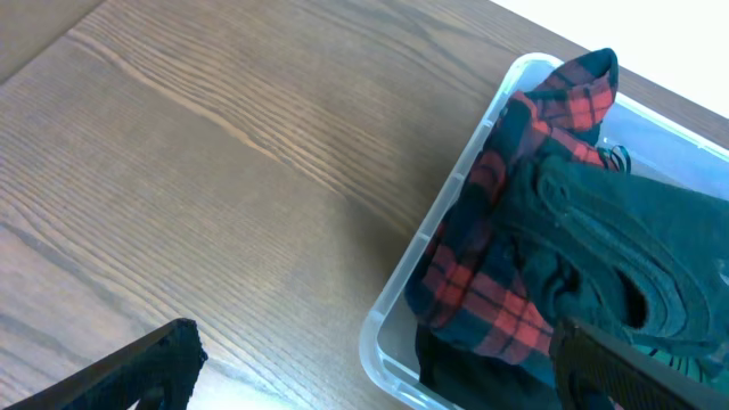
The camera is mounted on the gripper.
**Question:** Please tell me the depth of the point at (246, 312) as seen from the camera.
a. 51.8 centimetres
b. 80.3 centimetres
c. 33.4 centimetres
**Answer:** c

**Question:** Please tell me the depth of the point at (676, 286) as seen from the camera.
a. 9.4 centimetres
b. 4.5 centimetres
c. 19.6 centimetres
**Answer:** c

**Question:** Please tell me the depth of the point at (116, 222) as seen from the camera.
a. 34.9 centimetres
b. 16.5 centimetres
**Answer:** a

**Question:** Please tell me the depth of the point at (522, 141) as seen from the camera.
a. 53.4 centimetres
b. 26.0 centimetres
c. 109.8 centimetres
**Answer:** b

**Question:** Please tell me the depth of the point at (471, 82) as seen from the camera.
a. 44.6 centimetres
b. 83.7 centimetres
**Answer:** a

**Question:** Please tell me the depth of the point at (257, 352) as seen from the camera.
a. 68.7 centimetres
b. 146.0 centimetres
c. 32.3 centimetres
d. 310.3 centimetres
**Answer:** c

